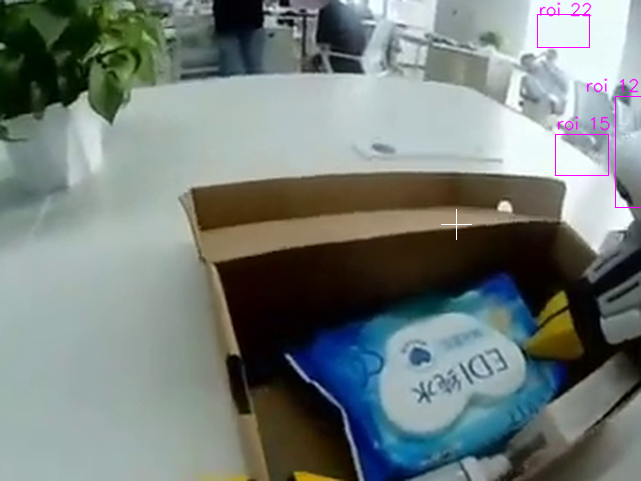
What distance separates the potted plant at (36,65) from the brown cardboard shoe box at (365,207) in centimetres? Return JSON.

{"value_cm": 40.0}

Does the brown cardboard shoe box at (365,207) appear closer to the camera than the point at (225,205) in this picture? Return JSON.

{"value": false}

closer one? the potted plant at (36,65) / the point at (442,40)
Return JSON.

{"value": "potted plant at (36,65)"}

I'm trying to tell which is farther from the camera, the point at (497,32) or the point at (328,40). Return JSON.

{"value": "point at (497,32)"}

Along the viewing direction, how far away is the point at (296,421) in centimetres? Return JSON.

{"value_cm": 21.0}

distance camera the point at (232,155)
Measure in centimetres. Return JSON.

{"value_cm": 51.7}

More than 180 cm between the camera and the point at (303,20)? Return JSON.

{"value": true}

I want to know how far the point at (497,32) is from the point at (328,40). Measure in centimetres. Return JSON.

{"value_cm": 292.2}

